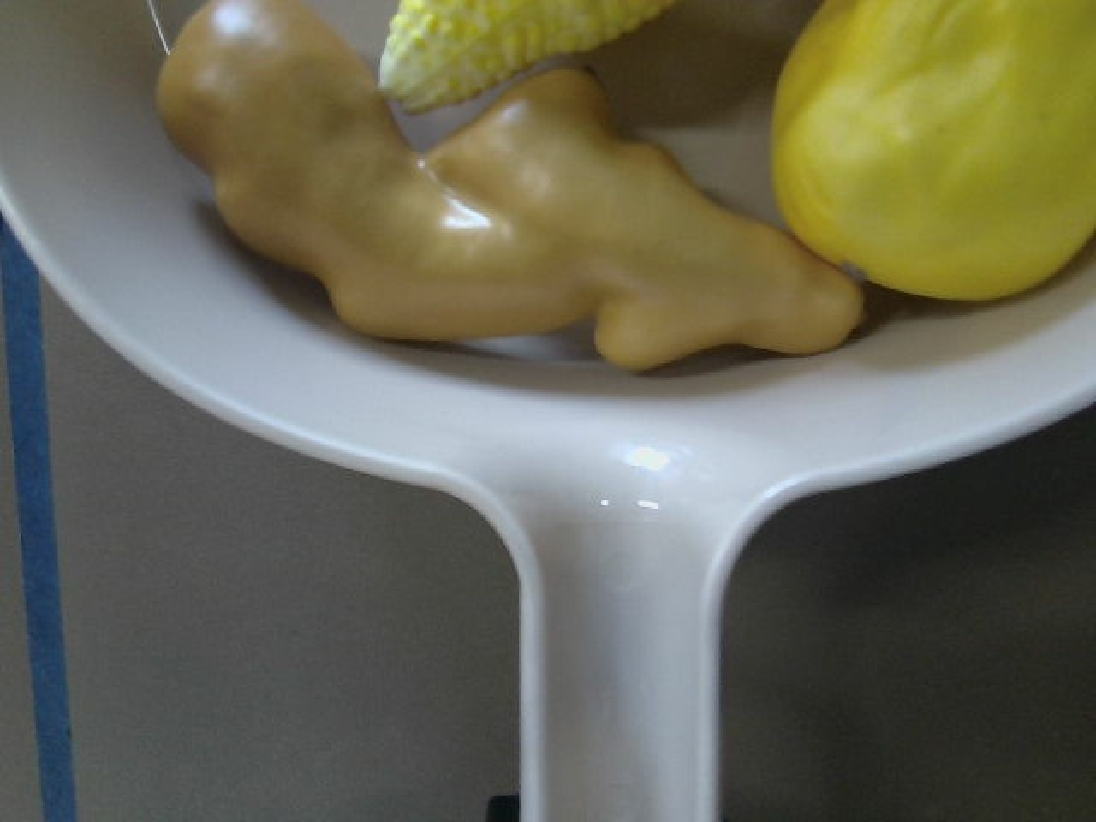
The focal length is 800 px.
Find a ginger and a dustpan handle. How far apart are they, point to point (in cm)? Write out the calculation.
Ginger: at (516, 240), depth ≈ 13.7 cm
Dustpan handle: at (615, 651), depth ≈ 11.7 cm
Offset across the image ≈ 6.7 cm
Depth offset = 13.7 - 11.7 = 2.0 cm
Straight-line distance = sqrt(offset across the image^2 + depth offset^2) = sqrt(6.7^2 + 2.0^2) = 7.0 cm
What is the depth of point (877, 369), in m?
0.139
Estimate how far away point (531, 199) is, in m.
0.136
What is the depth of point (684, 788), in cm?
11.4
